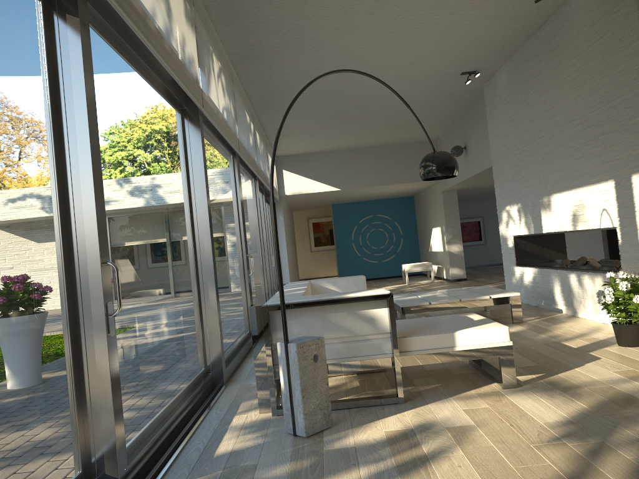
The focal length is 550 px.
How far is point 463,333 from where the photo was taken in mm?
3313

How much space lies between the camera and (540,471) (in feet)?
6.98

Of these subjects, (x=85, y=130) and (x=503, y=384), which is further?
(x=503, y=384)

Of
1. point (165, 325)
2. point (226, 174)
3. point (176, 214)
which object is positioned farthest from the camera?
point (226, 174)

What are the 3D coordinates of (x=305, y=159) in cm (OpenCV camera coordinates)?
(-30, -157, 1187)

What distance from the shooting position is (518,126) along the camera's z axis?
6727 mm

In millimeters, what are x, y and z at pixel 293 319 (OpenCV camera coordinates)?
(-155, 522, 3310)

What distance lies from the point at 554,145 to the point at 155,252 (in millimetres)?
4411

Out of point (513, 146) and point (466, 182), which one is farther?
point (466, 182)

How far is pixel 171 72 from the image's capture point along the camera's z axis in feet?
10.8

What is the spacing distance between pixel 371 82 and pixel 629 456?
578 cm

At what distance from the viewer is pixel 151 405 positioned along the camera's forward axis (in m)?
2.83

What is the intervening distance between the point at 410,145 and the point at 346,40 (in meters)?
6.45

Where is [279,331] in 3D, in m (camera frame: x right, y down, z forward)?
(-0.24, 0.59, 3.31)

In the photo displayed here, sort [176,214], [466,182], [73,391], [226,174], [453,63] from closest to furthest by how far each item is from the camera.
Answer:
[73,391] → [176,214] → [226,174] → [453,63] → [466,182]

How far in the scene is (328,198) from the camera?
13.5 metres

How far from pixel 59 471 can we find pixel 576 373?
295 cm

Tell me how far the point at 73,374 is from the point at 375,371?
7.79 feet

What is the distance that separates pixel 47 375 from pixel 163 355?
44.9 inches

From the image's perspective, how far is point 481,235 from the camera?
16315mm

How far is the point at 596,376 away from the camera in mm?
3376

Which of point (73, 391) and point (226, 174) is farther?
point (226, 174)

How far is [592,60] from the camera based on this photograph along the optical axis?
4860 mm
